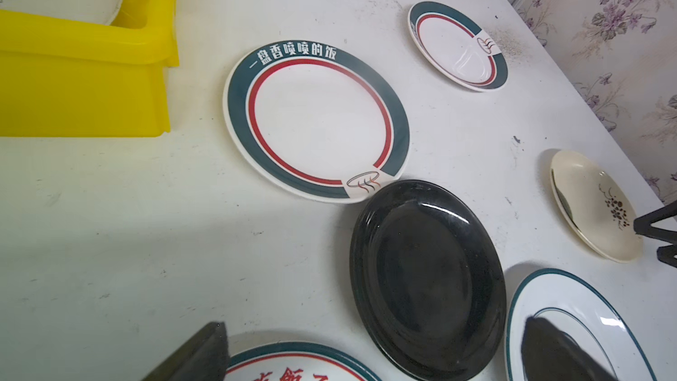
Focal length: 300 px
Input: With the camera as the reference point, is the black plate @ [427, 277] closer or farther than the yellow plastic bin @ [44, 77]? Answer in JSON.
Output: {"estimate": "farther"}
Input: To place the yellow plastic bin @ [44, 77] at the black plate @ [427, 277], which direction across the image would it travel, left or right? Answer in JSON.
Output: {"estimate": "right"}
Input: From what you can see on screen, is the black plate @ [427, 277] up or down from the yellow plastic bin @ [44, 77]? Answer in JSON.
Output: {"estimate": "down"}
